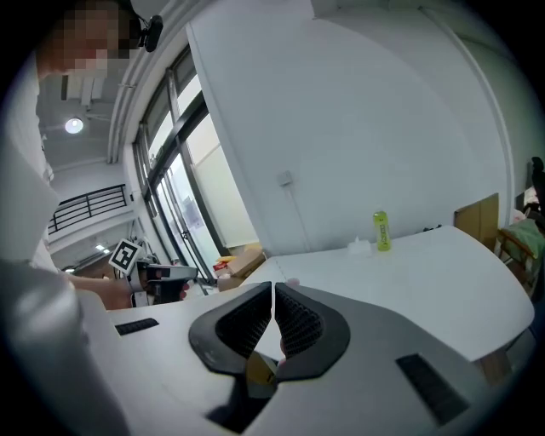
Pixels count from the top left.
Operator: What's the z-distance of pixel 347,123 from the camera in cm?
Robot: About 55.5 cm
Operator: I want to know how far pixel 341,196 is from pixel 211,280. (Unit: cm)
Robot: About 238.2 cm
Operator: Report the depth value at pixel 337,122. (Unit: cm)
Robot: About 57.2 cm
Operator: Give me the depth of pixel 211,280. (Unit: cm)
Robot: About 205.4 cm
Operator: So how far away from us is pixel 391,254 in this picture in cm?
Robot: About 43.6 cm
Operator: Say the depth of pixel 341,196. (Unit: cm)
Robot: About 69.6 cm
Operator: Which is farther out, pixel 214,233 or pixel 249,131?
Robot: Pixel 214,233
